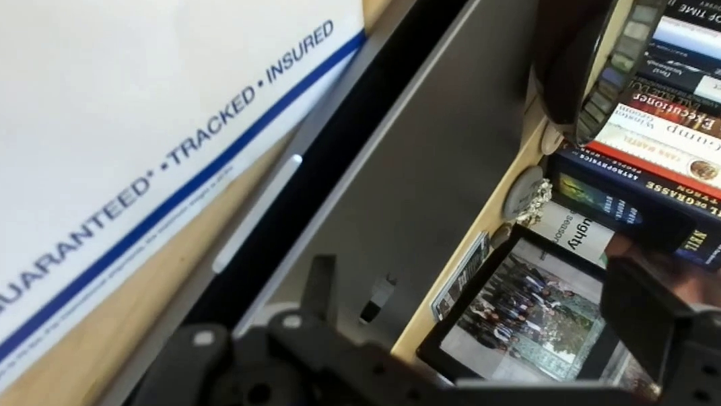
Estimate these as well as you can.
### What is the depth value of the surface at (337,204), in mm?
Maybe 223 mm.

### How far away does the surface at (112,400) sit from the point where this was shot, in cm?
I'd estimate 18.7 cm.

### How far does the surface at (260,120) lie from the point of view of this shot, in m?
The depth is 0.182 m.

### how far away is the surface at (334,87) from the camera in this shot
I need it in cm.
That's 20.3 cm.

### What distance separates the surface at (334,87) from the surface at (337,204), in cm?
Looks like 5.2 cm.

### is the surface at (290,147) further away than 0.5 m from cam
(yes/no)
No.

